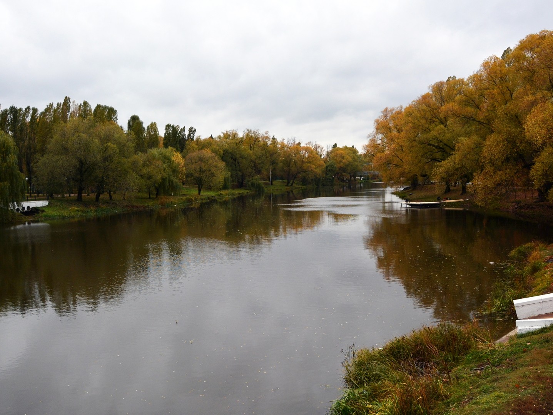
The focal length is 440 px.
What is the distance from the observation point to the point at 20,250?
82.2ft

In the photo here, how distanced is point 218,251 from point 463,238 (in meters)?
13.3

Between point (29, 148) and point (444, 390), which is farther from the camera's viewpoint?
point (29, 148)

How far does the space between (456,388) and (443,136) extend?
39707 millimetres

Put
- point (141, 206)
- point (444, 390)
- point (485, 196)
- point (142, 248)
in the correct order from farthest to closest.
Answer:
point (141, 206), point (485, 196), point (142, 248), point (444, 390)

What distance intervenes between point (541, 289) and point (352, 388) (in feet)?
22.5

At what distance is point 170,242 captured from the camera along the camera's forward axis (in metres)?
26.7

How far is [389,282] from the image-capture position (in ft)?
49.8

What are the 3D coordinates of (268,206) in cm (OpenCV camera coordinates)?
(-98, -16, 5380)

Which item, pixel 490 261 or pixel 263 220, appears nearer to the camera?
pixel 490 261

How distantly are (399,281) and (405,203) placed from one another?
34004mm

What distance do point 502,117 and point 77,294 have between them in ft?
91.2

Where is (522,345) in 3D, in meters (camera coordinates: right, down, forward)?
(4.19, 2.36, 7.26)

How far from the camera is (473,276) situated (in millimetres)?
15283

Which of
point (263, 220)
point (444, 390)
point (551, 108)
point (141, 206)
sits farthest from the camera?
point (141, 206)

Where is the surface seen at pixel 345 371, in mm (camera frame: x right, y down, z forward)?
(1391, 3284, 8731)

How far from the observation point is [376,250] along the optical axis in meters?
21.6

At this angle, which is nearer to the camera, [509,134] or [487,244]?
[487,244]

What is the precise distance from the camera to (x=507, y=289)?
40.6 ft

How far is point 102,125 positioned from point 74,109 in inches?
597

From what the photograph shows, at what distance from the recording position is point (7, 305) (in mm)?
14925

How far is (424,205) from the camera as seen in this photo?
144ft

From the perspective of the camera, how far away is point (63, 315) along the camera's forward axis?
44.0 feet
